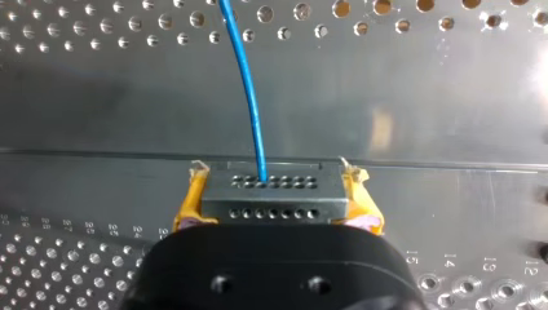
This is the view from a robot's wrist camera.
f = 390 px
Operator: Work out how far point <332, 252> is from the camera's viewpoint. A rough figure will do. Spell it out.
Robot: eight centimetres
Operator: Let me know the depth of point <242, 105>. A rough figure will do. Spell it out.
Robot: twenty-five centimetres
Operator: Is point <340, 136> nearer than 57 centimetres to the camera or not?
Robot: yes
Operator: Need depth of point <269, 53> from the camera. A rough figure will do. Spell it out.
Robot: twenty-three centimetres
Operator: Using depth, how far is point <269, 53> from point <348, 76>? A rough figure will do. Spell it out.
Robot: five centimetres
Operator: depth from camera for point <353, 114>
A rough figure will do. Spell it out.
Robot: twenty-three centimetres
Operator: Give me the depth of point <348, 76>. A rough figure will do. Spell it out.
Robot: twenty-two centimetres
Operator: What distance separates point <272, 38> from point <340, 136>? A rough figure will do. Spell it out.
Robot: seven centimetres
